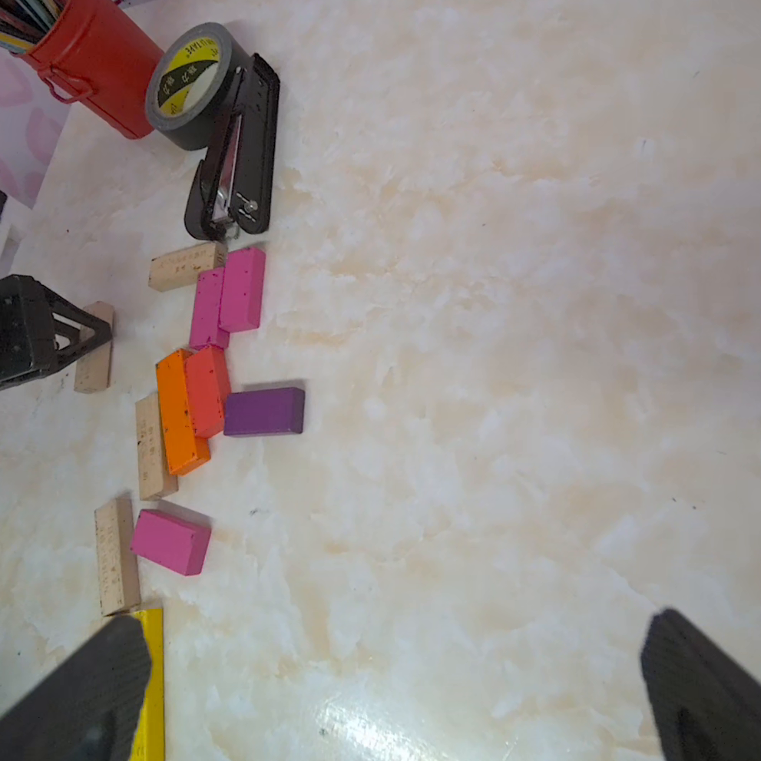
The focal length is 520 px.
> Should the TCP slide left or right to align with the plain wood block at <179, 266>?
left
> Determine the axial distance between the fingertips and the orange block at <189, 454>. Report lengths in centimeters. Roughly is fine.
~24 cm
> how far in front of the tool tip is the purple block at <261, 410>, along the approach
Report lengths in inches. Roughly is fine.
~10 in
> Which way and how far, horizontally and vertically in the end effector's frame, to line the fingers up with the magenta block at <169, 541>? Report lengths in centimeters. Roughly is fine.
15 cm left; 19 cm down
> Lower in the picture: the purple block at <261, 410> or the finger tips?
the finger tips
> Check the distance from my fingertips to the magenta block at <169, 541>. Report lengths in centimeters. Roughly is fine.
~32 cm
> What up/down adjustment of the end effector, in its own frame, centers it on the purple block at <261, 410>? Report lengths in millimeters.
109 mm down
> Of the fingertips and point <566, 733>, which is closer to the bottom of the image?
point <566, 733>
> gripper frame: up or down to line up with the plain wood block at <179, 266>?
down
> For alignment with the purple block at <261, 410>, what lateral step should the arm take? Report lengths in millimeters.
89 mm left
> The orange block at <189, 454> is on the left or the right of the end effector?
left
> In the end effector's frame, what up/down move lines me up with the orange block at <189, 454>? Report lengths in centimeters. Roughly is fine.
15 cm down
